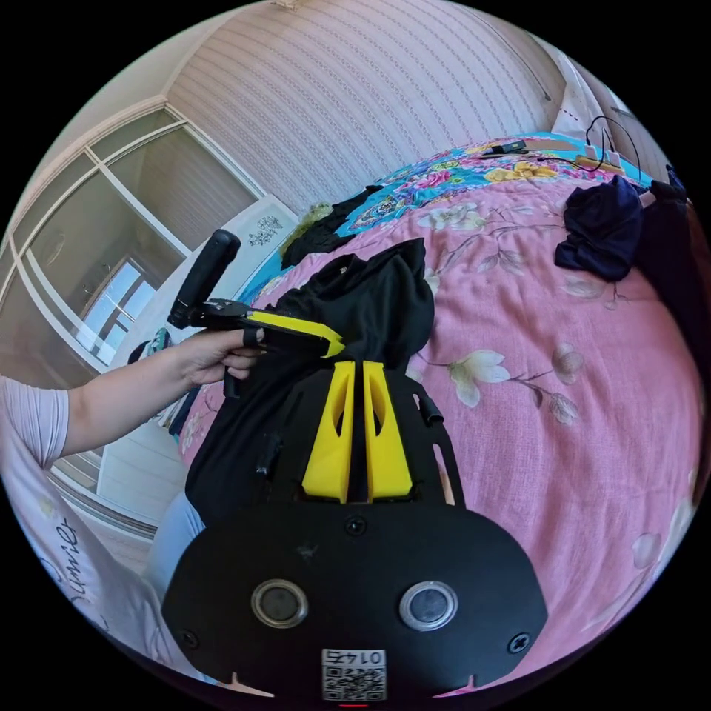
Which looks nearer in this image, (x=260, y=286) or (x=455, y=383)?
(x=455, y=383)

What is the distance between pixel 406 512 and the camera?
47 millimetres

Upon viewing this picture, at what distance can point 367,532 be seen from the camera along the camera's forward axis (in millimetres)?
42

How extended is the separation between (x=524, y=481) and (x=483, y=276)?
0.892 feet

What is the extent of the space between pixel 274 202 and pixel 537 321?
2.62 metres

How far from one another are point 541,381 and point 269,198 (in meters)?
2.68

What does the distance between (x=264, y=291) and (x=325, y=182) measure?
1.54m

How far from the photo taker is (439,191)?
0.58 m

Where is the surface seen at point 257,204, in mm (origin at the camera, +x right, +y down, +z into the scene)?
(-1034, -1670, 1663)

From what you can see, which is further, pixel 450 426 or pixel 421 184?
pixel 421 184

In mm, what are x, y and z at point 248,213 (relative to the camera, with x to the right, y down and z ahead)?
(-1071, -1492, 1599)

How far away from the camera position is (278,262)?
149.4 centimetres

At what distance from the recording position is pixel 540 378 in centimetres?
15.3

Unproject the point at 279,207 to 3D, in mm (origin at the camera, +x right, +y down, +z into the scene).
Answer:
(-846, -1732, 1839)

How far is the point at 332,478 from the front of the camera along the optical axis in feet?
0.20

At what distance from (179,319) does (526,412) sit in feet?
1.20

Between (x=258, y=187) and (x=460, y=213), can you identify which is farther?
(x=258, y=187)

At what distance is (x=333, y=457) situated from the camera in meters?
0.07

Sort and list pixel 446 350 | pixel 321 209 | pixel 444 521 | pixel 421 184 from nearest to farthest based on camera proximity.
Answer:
1. pixel 444 521
2. pixel 446 350
3. pixel 421 184
4. pixel 321 209

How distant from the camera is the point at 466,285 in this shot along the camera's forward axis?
0.890 feet

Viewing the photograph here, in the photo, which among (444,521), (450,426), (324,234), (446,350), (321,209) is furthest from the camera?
(321,209)

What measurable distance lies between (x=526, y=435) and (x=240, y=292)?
6.455 feet

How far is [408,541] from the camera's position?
0.04 meters
